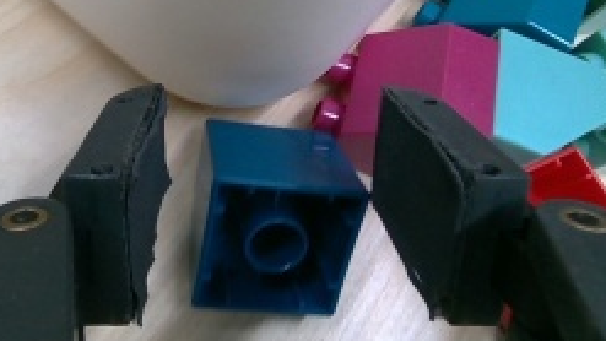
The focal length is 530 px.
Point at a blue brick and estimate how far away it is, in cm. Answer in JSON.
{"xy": [288, 199], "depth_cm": 9.7}
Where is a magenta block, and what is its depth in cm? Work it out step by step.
Position in the image: (433, 60)
Endpoints: (312, 121), (497, 64)
Span in pixels = √((497 - 312)² + (121 - 64)²) = 194 px
Actual span ≈ 4.6 cm
Depth = focal length × actual span / span in pixels = 530 × 4.6 / 194 = 12.6 cm
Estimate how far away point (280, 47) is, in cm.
10.6
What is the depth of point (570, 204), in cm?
7.0
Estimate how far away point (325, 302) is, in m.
0.11
